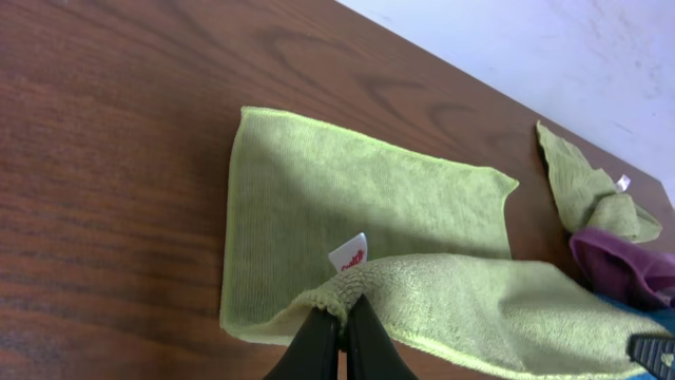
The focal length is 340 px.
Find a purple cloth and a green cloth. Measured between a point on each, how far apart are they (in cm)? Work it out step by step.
Purple cloth: pixel (629, 272), depth: about 39.9 cm
Green cloth: pixel (320, 163), depth: about 28.1 cm
Difference across the image: about 37.6 cm
Depth difference = 39.9 - 28.1 = 11.8 cm
Straight-line distance = sqrt(difference across the image^2 + depth difference^2) = sqrt(37.6^2 + 11.8^2) = 39.4 cm
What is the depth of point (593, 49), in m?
0.482
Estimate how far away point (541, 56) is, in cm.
49.0
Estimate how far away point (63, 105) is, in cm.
19.5
